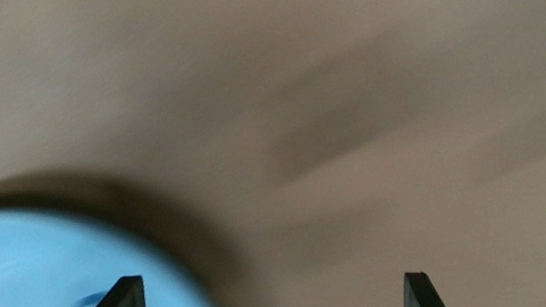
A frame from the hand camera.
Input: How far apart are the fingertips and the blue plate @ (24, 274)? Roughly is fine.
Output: It's 14 cm.
